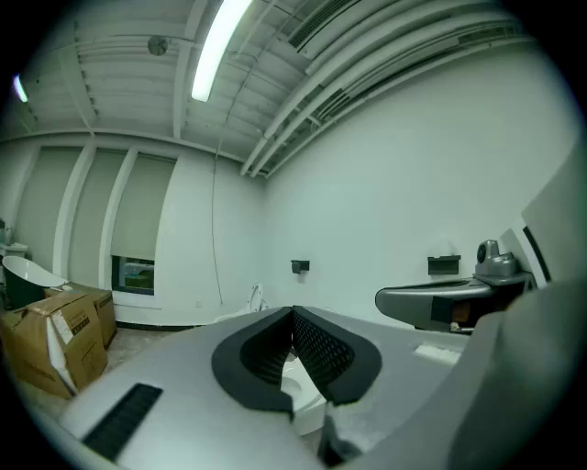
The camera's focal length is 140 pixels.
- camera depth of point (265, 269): 2.103 metres
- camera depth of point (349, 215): 1.057 metres
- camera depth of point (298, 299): 1.405 metres
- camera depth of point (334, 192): 1.212 metres
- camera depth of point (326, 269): 1.184 metres
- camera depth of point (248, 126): 1.697 metres
